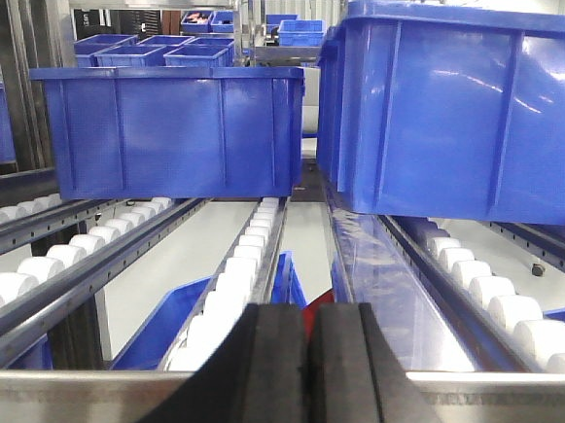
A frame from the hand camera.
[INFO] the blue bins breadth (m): 0.17
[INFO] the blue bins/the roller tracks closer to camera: roller tracks
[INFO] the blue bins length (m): 0.32
